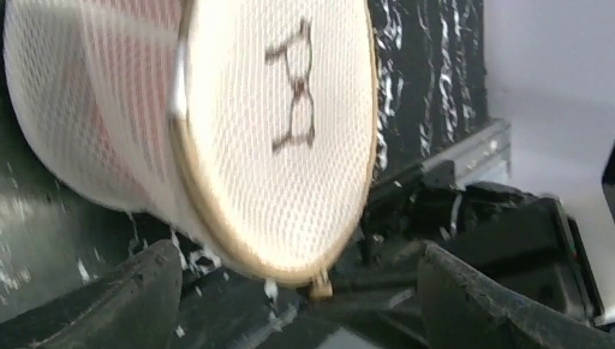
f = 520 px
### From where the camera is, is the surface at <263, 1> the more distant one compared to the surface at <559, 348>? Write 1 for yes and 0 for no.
1

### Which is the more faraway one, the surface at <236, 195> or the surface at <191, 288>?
The surface at <191, 288> is deeper.

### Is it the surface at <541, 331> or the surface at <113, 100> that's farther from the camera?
Probably the surface at <113, 100>.

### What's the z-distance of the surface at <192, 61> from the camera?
Roughly 0.171 m from the viewpoint.

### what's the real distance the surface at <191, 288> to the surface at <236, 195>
About 0.200 m.

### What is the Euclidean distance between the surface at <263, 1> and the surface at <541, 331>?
They're about 0.156 m apart.

